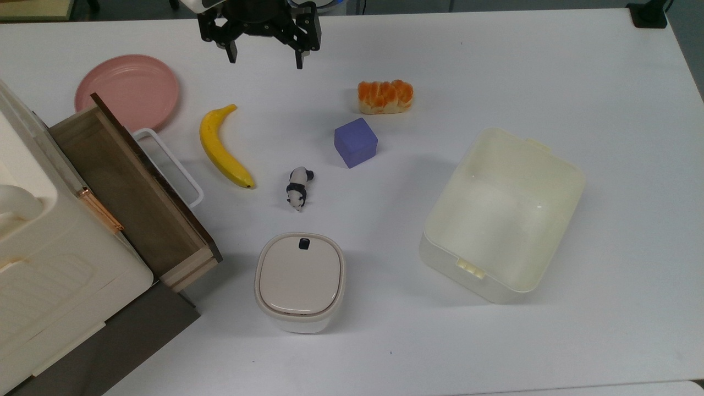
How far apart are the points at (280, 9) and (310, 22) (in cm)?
4.0
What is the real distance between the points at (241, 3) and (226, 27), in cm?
11.5
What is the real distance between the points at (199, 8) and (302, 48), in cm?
16.9
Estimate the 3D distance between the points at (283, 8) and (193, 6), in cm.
12.5
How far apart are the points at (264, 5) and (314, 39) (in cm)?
9.2
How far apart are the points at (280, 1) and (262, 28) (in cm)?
5.0
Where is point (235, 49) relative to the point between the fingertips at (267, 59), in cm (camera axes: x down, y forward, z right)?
-1.1, -0.8, -4.3
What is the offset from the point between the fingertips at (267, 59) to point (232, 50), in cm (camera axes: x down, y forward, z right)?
-0.6, -2.0, -4.3
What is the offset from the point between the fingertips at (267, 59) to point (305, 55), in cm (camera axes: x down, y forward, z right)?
0.2, -2.6, 5.6
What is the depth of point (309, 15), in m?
0.589
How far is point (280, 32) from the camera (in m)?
0.607
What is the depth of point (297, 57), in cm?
65.6
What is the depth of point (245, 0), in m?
0.532
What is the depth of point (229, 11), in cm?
55.8
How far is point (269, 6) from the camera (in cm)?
55.0
